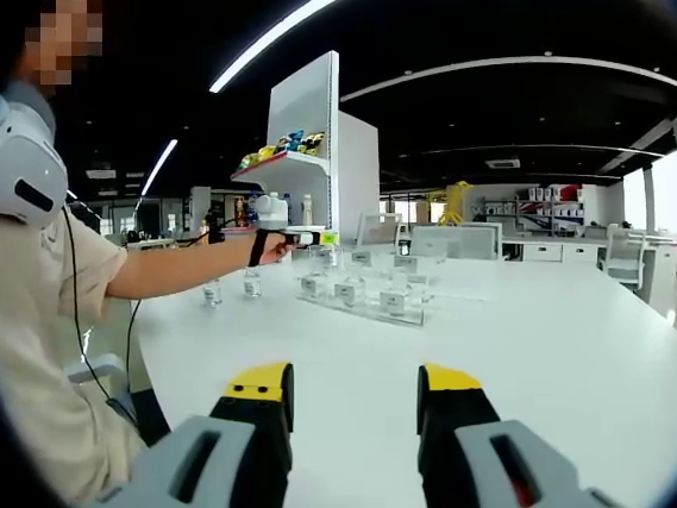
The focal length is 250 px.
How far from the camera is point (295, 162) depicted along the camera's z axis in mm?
1225

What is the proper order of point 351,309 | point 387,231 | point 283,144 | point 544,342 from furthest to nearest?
point 387,231 > point 283,144 > point 351,309 > point 544,342

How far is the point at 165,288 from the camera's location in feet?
1.24

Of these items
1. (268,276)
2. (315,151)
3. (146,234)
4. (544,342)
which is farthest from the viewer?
(146,234)

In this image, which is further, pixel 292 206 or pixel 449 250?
pixel 292 206

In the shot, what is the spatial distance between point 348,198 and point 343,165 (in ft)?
1.47

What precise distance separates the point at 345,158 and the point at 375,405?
338.7 cm

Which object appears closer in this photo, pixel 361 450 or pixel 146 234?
pixel 361 450

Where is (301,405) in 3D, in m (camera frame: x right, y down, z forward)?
(-0.040, 0.154, 0.222)

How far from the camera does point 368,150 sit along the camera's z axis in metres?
3.62

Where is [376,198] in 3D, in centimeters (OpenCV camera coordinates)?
(59.1, -87.5, 383.4)

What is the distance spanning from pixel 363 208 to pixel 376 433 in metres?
3.53

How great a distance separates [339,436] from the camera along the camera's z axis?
6.95 inches

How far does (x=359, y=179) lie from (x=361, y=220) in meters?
1.51

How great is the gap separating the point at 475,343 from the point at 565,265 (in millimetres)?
873

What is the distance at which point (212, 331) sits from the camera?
15.51 inches

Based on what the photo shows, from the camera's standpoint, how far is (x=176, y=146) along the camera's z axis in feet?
13.02

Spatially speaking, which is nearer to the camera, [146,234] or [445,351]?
[445,351]

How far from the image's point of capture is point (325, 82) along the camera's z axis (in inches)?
51.23

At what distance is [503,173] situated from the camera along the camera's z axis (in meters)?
4.77

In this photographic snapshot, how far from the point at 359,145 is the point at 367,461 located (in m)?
3.78

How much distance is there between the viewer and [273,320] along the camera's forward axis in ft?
1.51

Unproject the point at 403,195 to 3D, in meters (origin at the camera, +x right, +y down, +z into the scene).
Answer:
(1.468, -1.316, 5.431)
